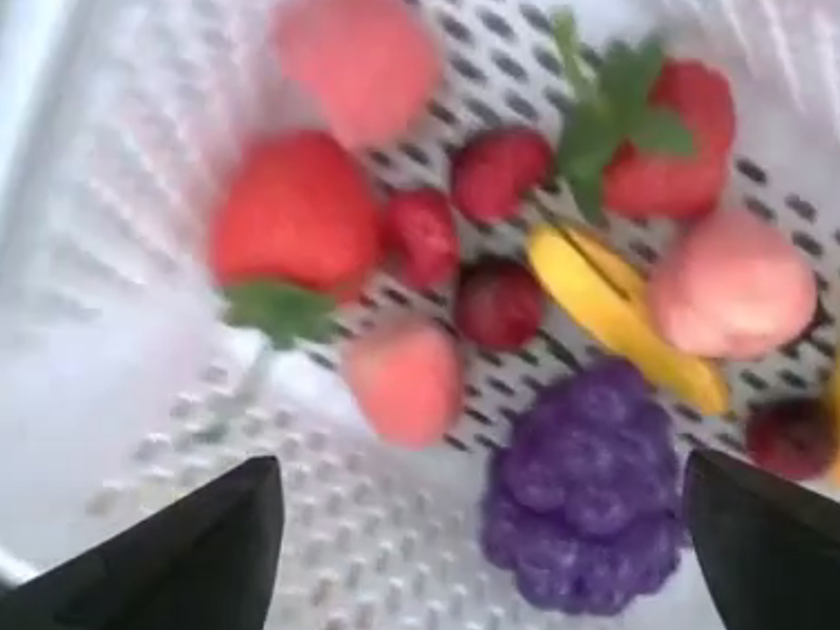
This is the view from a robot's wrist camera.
<question>How does the arm need to move the fingertips, in the gripper frame, to reach the small dark red fruit at (499,293)?</question>
<answer>right 1.0 cm, up 1.2 cm and forward 6.9 cm</answer>
<question>What is the projected distance from the fingertips to the small pink fruit at (398,360) along the approach direction?</question>
<answer>about 6.7 cm</answer>
<question>How far does the small pink fruit at (398,360) sit to either side of the jaws?</question>
<answer>left 1.4 cm</answer>
